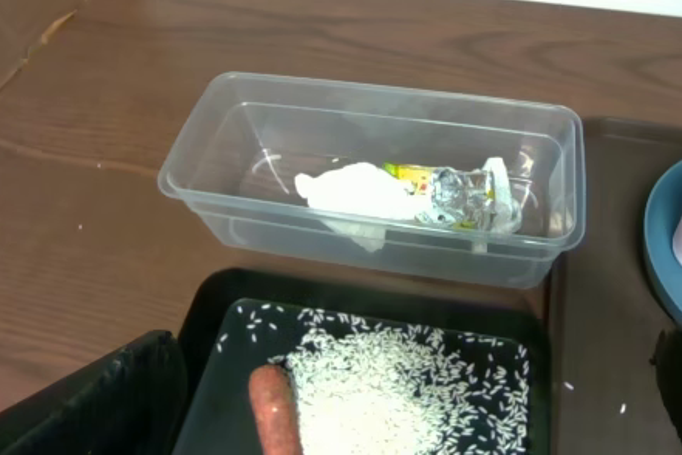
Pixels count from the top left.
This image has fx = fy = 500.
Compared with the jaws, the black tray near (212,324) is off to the left.
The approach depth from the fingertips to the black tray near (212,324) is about 23.5 cm.
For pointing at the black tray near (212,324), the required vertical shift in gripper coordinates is down.
